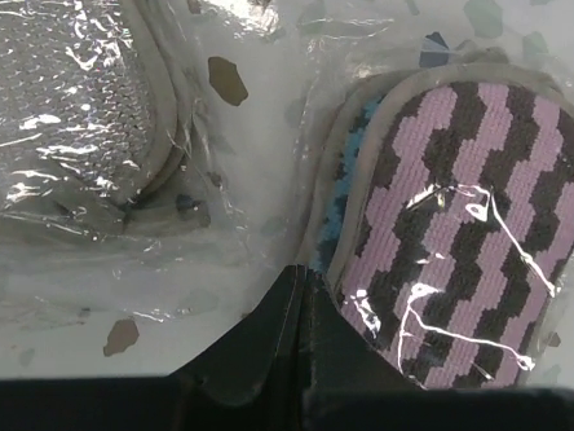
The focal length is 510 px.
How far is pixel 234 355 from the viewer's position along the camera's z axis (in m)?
0.09

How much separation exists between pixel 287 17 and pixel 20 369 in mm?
186

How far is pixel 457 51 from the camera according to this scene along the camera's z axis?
201 mm

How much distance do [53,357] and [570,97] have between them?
9.84 inches

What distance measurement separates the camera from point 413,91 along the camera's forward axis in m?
0.15

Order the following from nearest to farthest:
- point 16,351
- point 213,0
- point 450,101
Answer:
point 450,101, point 213,0, point 16,351

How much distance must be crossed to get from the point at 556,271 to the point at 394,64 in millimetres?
101

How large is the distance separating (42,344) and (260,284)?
0.10m

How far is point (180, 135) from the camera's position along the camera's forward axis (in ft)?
0.55

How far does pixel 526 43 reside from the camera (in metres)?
0.20

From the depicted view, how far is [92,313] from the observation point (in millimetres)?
223

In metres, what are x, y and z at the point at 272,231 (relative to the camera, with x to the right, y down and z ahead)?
(-0.006, 0.006, 0.216)

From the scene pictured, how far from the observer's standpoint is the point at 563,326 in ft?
0.75

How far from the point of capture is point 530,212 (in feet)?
0.52

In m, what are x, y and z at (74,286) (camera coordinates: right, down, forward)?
(-0.088, 0.030, 0.220)

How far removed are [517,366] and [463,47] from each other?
12.6 cm

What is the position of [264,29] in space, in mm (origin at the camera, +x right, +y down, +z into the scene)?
(-9, -74, 198)

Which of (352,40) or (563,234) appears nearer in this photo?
(563,234)

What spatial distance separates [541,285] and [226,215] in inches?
4.88

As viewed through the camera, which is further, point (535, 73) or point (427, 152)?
point (535, 73)

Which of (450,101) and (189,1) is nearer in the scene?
(450,101)

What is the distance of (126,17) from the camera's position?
150 millimetres

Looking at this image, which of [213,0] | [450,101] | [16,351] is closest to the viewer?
[450,101]
